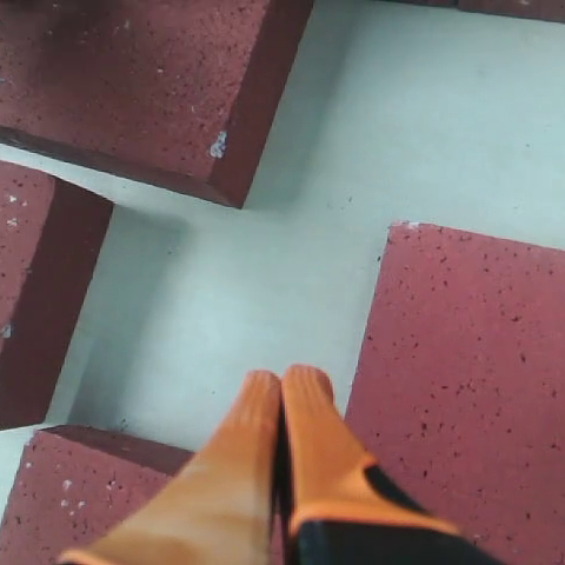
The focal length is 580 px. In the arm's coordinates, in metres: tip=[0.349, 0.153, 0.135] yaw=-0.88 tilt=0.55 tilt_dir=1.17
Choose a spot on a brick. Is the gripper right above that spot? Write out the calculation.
Brick: pixel (10, 236)
Where the gripper would land: (355, 378)
Error right in the image ≈ -0.159 m
Error up in the image ≈ 0.059 m
Image right, in the arm's axes = (cos(yaw), sin(yaw)) = (cos(-0.88), sin(-0.88)) = (0.637, -0.771)
Image up, in the arm's axes = (-sin(yaw), cos(yaw)) = (0.771, 0.637)
Move = error right · image right + error up · image up = -0.159 · (0.637, -0.771) + 0.059 · (0.771, 0.637) = (-0.056, 0.160) m
Target = tip + move = (0.349, 0.153) + (-0.056, 0.160) = (0.293, 0.313) m
Distance to move = √((-0.056)² + 0.160²) = 0.170 m
Lined up (within 0.02 m)? 0.170 ≥ 0.02, so no
